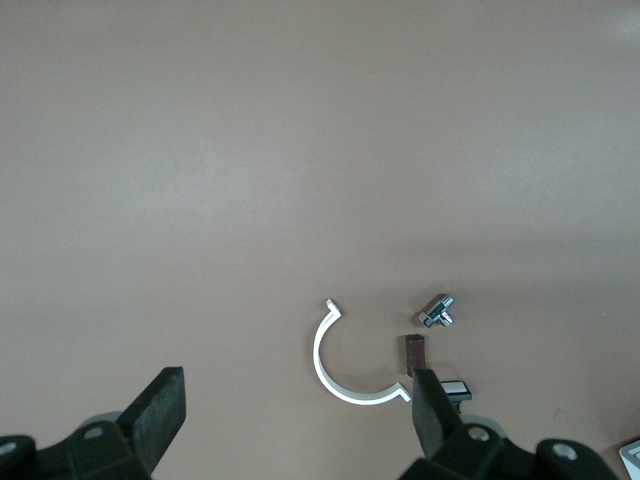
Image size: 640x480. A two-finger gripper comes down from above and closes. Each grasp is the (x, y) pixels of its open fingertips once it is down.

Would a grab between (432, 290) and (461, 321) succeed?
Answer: Yes

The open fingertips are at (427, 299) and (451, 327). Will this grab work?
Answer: Yes

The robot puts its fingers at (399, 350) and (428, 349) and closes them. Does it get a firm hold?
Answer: Yes

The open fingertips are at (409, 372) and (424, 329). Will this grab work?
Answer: Yes

